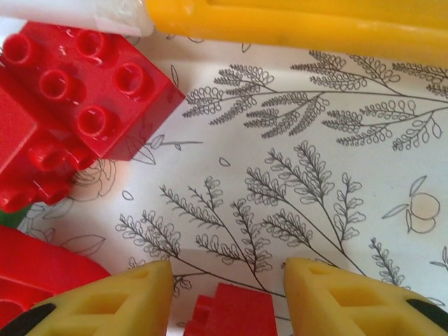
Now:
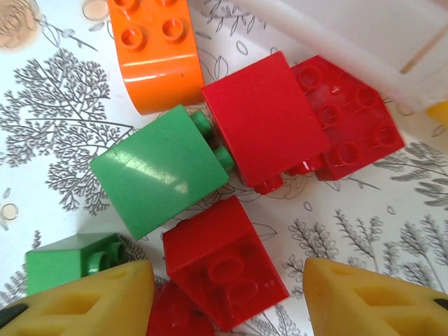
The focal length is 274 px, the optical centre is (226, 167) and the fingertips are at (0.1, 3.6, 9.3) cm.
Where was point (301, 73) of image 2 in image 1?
[6, 48]
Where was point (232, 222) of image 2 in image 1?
out of view
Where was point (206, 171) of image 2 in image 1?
out of view
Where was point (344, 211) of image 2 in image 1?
[170, 185]
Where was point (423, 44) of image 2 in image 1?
out of view
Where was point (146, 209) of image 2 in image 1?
out of view
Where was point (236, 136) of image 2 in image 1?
out of view
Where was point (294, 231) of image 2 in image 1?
[123, 230]
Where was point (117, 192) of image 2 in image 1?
out of view
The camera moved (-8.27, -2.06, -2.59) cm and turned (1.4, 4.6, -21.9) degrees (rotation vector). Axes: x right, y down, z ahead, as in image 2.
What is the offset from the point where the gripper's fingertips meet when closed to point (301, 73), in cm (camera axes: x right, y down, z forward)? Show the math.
In image 1: (6, 48)
Lens distortion: small
Corrected for the turn = (6, 48) rotated by (-1.4, -4.6, 21.9) degrees = (35, -32)
Disparity in x = 35 - 301 = -266 px
Pixels from centre = 35 - 226 = -191 px
Depth = (focal length · move right - pixels from centre · move ahead) / disparity = (274 · (-8.27) - (-191) · (-2.59)) / (-266) = (-2265.98 - 494.69) / (-266) = -2760.67 / (-266) = 10.4 cm
Right of the camera = (x - centre x) · depth / focal length = (301 - 226) · 10.4 / 274 = 2.8 cm
Down from the camera = (y - centre y) · depth / focal length = (73 - 167) · 10.4 / 274 = -3.6 cm
Offset = (right, down, depth) - fingertips = (2.8, -3.6, 10.4) - (0.1, 3.6, 9.3) = (2.7, -7.2, 1.1) cm
Between the fingers? no
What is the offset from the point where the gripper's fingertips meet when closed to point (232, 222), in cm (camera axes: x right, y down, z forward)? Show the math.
In image 1: out of view, so can't triangulate
Depth by eye ≈ 9.4 cm
Right of the camera = (x - centre x) · depth / focal length = (232 - 226) · 9.4 / 274 = 0.2 cm
Down from the camera = (y - centre y) · depth / focal length = (222 - 167) · 9.4 / 274 = 1.9 cm
Offset = (right, down, depth) - fingertips = (0.2, 1.9, 9.4) - (0.1, 3.6, 9.3) = (0.1, -1.7, 0.1) cm
Between the fingers? maybe
